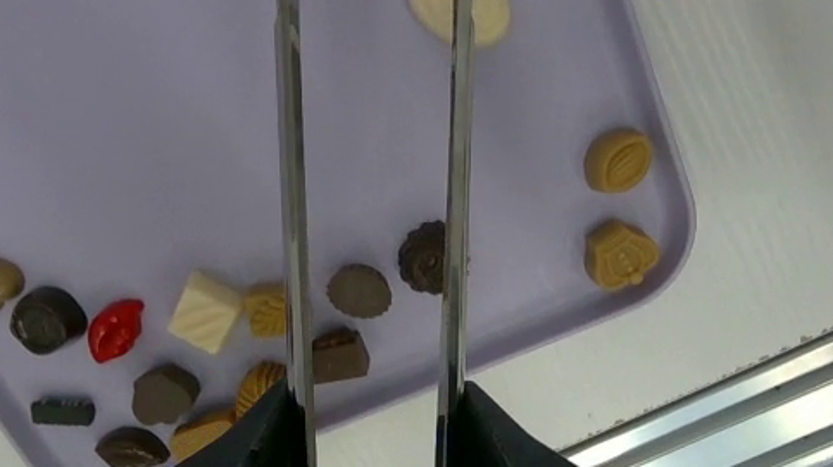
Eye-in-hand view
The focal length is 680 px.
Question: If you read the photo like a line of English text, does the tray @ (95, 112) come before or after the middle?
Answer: before

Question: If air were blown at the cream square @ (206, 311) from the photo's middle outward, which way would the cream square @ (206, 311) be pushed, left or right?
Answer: left

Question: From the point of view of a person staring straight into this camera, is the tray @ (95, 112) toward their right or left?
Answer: right

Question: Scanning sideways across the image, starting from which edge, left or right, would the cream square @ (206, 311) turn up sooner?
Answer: left

